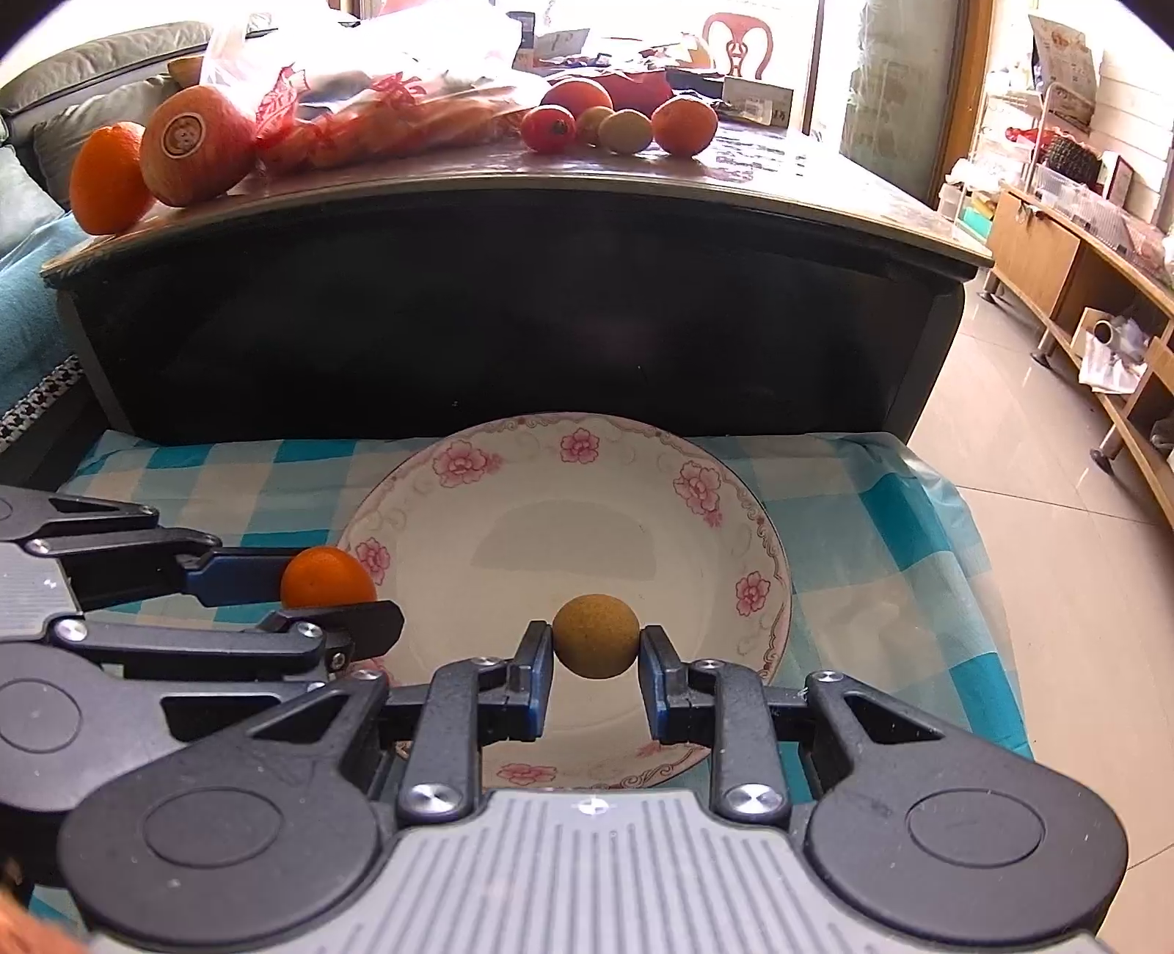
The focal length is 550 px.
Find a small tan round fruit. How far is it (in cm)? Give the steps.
Position in the image: (595, 635)
Edges: (596, 594), (596, 679)
Size in the image = 679 - 594 = 85 px
Real size ≈ 2.2 cm
Depth = focal length · real size / size in the image = 550 · 2.2 / 85 = 14.2 cm
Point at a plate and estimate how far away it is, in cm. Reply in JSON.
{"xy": [456, 470], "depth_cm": 24.1}
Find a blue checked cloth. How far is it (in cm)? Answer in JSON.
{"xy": [881, 558], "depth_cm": 22.7}
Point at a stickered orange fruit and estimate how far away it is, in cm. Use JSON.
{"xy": [195, 144], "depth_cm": 19.0}
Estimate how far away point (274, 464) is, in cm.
27.7
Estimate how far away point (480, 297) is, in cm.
23.7
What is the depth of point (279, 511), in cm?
25.3
